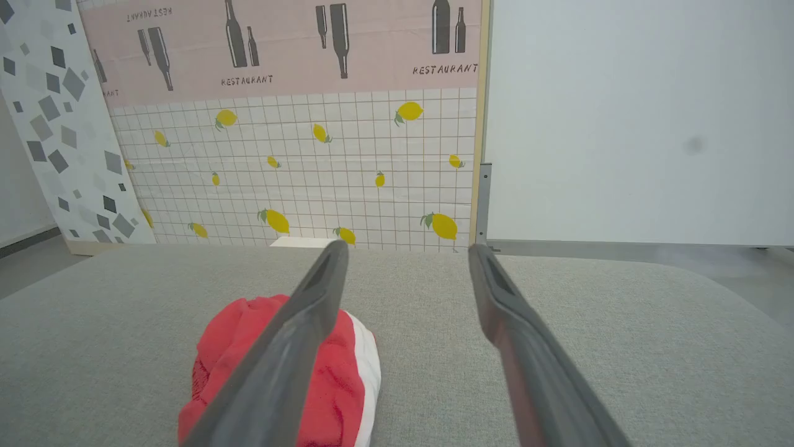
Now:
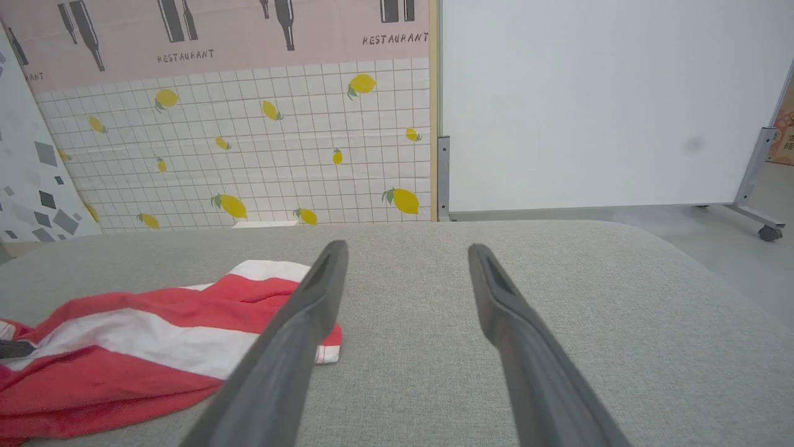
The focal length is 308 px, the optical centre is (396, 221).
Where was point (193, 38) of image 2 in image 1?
[255, 64]
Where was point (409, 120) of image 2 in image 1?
[452, 147]
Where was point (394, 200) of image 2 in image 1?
[433, 225]
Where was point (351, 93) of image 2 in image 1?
[398, 120]
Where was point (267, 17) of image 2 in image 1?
[324, 47]
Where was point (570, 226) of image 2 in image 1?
[628, 269]
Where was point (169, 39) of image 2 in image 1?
[233, 64]
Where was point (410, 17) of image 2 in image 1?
[461, 49]
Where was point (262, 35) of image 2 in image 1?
[318, 64]
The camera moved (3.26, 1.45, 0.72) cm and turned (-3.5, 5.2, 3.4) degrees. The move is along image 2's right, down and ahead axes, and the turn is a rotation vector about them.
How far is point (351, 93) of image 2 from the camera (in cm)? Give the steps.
Same point in image 1: (398, 120)
Lens distortion: small
Corrected for the turn = (398, 120) rotated by (3.5, -5.2, -3.4) degrees = (363, 99)
Shift in x = 363 - 351 = 12 px
Pixels from centre = 363 - 396 = -33 px
Depth = (focal length * move right - pixels from centre * move ahead) / shift = (308 * 3.26 - (-33) * 0.72) / 12 = (1004.08 - (-23.76)) / 12 = 1027.84 / 12 = 85.7 cm
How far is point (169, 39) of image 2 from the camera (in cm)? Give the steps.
Same point in image 1: (233, 64)
Lens distortion: too large to triangulate
Depth by eye ~ 81.7 cm
